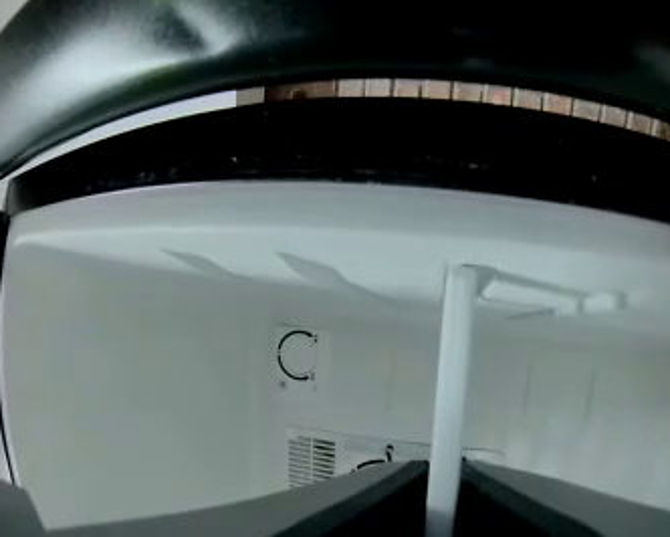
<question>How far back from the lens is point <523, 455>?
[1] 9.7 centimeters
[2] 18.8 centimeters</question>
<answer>[2]</answer>
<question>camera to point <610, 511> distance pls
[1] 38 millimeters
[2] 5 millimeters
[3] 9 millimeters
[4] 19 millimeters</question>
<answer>[1]</answer>
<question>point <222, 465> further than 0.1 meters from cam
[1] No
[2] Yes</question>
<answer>[2]</answer>
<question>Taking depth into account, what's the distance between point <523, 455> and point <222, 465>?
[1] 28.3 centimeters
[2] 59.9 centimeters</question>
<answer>[1]</answer>
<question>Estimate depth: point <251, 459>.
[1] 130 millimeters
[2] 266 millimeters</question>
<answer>[2]</answer>
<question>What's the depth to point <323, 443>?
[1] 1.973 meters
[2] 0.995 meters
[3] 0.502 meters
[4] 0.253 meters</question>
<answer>[4]</answer>
